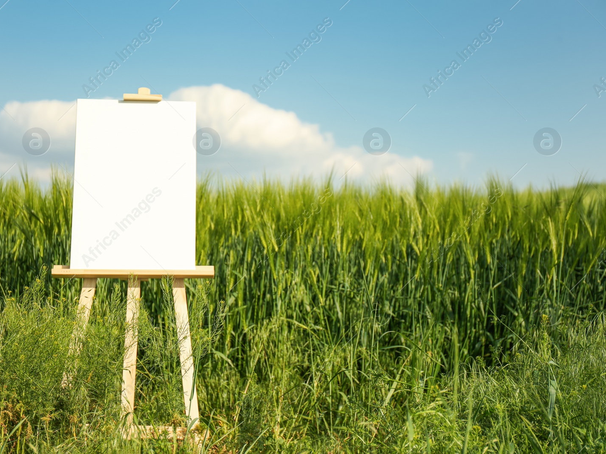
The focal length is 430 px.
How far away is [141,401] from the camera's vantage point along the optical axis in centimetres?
216

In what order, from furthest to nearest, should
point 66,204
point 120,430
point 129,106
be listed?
point 66,204
point 129,106
point 120,430

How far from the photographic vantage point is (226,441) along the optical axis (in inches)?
71.8

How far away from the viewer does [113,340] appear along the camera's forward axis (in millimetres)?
1645

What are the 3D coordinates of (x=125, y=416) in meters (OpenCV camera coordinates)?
(-0.66, 0.70, 1.57)

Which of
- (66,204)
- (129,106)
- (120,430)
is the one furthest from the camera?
(66,204)

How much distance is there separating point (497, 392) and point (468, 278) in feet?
3.18

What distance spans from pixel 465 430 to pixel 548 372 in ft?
1.32

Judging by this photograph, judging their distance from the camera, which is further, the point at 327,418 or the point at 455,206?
the point at 455,206

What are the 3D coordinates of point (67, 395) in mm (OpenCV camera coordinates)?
(-895, 642, 1598)

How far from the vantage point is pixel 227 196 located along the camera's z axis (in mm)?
2880

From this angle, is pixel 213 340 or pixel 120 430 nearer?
pixel 120 430

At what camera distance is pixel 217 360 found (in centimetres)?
233

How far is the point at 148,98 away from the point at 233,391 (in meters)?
1.56

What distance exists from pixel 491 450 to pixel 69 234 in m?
2.41

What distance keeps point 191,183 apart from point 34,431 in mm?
1226

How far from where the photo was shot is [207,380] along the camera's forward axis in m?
2.28

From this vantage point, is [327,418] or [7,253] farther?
[7,253]

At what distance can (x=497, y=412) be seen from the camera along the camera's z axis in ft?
4.64

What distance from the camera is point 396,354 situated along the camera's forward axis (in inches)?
96.1

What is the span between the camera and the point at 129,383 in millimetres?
1799

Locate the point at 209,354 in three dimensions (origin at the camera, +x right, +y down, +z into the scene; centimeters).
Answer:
(-50, 68, 227)

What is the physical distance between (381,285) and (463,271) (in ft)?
1.67
